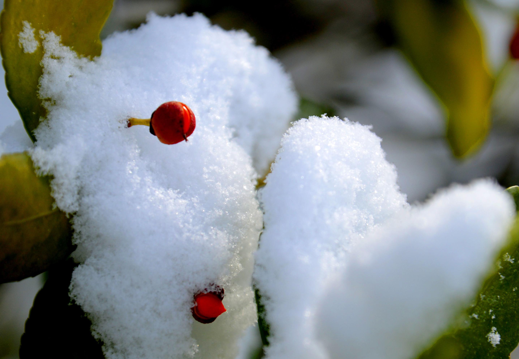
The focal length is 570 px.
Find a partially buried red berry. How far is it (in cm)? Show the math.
Position in the image: (168, 122)
Opposite edges: (127, 123), (195, 121)
Size in pixels = √((195 - 127)² + (123 - 121)²) = 68 px
Physical size ≈ 1.2 cm
Distance = focal length · physical size / size in pixels = 570 · 1.2 / 68 = 10.1 cm
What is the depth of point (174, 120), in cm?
9.9
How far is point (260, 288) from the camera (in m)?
0.092
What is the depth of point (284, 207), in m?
0.095
